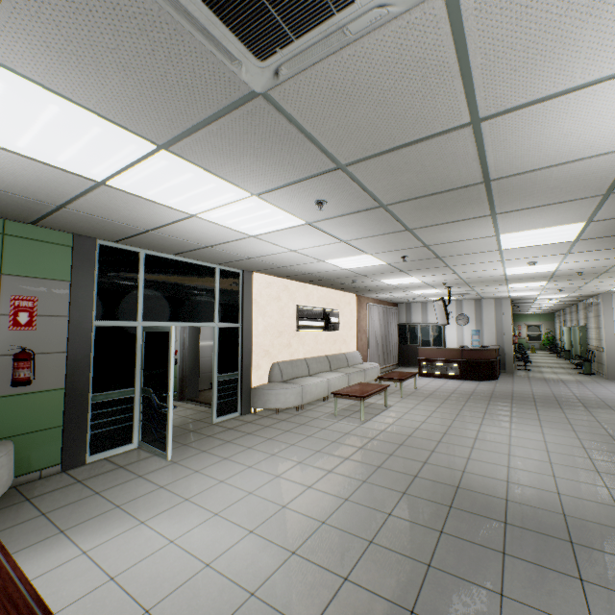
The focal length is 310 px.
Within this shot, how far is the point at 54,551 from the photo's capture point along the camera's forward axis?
105 inches

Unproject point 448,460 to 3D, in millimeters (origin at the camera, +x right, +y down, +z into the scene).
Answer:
(2057, 2239, 4492)

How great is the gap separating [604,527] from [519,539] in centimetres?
97

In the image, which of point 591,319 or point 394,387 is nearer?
point 394,387

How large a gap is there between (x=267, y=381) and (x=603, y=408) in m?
8.14

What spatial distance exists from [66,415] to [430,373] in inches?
448

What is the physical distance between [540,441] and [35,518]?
23.3ft

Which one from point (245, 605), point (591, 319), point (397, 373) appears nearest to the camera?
point (245, 605)

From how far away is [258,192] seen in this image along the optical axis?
122 inches

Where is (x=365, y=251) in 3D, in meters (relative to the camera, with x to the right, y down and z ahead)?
(1.03, -0.99, 5.42)

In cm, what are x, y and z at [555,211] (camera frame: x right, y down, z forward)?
(292, -112, 362)

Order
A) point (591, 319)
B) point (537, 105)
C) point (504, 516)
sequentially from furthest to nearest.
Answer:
point (591, 319) → point (504, 516) → point (537, 105)

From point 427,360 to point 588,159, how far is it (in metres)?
10.5

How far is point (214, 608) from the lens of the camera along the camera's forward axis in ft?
6.95

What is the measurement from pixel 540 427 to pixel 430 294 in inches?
268

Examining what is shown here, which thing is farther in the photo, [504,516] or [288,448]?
[288,448]

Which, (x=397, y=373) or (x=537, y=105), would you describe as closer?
(x=537, y=105)

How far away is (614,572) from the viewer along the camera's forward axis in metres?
2.43

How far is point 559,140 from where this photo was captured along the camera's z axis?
7.38 feet

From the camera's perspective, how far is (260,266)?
22.1 ft

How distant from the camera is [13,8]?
4.31 feet

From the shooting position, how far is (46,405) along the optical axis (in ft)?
13.4

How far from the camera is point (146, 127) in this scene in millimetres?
2090
